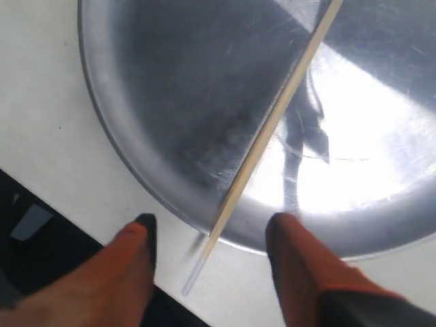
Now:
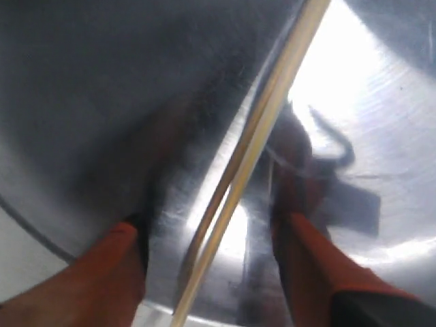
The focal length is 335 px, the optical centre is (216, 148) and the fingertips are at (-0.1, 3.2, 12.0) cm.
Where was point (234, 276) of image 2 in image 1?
[250, 218]
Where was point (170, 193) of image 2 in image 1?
[215, 161]
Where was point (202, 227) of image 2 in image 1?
[234, 183]
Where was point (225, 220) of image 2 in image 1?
[245, 178]
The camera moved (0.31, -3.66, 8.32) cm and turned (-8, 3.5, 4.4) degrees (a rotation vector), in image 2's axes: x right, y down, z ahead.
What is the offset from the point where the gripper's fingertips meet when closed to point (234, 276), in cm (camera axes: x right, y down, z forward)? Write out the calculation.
Same point in image 1: (250, 218)
Lens distortion: small
Without the rotation = (250, 218) rotated by (8, -3.5, -4.4) degrees = (232, 168)
Disparity in y = 168 − 276 = -108 px
Pixels from centre = 168 − 148 = 20 px
Depth = (focal length × move down − pixels from centre × move ahead) / disparity = (335 × (-3.66) − 20 × 8.32) / (-108) = (-1226.1 − 166.4) / (-108) = -1392.5 / (-108) = 12.9 cm
Right of the camera = (x − centre x) × depth / focal length = (234 − 216) × 12.9 / 335 = 0.7 cm
Down from the camera = (y − centre y) × depth / focal length = (276 − 148) × 12.9 / 335 = 4.9 cm
Offset = (right, down, depth) − fingertips = (0.7, 4.9, 12.9) − (-0.1, 3.2, 12.0) = (0.8, 1.7, 0.9) cm
Between the fingers? no
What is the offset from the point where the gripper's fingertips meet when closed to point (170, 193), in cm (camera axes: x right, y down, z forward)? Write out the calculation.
Same point in image 1: (215, 161)
Lens distortion: small
Without the rotation = (215, 161) rotated by (8, -3.5, -4.4) degrees = (194, 115)
Disparity in y = 115 − 193 = -78 px
Pixels from centre = 115 − 148 = -33 px
Depth = (focal length × move down − pixels from centre × move ahead) / disparity = (335 × (-3.66) − (-33) × 8.32) / (-78) = (-1226.1 − (-274.56)) / (-78) = -951.54 / (-78) = 12.2 cm
Right of the camera = (x − centre x) × depth / focal length = (170 − 216) × 12.2 / 335 = -1.7 cm
Down from the camera = (y − centre y) × depth / focal length = (193 − 148) × 12.2 / 335 = 1.6 cm
Offset = (right, down, depth) − fingertips = (-1.7, 1.6, 12.2) − (-0.1, 3.2, 12.0) = (-1.6, -1.6, 0.2) cm
Between the fingers? maybe
